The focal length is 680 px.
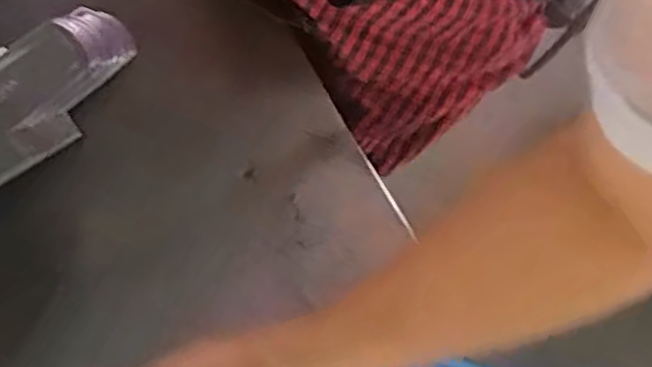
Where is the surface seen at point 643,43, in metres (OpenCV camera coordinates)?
(0.095, -0.043, 0.219)

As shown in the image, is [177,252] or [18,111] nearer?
[18,111]

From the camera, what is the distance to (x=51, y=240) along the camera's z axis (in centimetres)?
42.0

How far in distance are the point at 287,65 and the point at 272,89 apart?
0.063 feet

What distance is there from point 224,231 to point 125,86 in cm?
11.8

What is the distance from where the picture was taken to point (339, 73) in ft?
1.558

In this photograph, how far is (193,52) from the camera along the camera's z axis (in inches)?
17.73

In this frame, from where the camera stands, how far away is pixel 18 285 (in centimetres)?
41.4

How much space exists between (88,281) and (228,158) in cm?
12.3

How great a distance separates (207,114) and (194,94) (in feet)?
0.052

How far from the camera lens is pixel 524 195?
330 mm

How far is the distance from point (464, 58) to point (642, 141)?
205 mm

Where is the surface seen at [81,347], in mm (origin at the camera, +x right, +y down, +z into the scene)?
(-161, 107, 435)

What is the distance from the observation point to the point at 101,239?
1.422 ft

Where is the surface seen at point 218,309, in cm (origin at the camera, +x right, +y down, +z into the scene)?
(-7.3, 8.3, 45.1)

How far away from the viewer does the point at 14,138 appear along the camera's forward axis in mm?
374

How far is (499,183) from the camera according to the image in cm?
34.4

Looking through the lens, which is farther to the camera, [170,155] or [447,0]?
[170,155]

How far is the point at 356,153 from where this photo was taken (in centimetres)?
46.2

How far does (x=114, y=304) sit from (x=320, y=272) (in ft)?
0.450
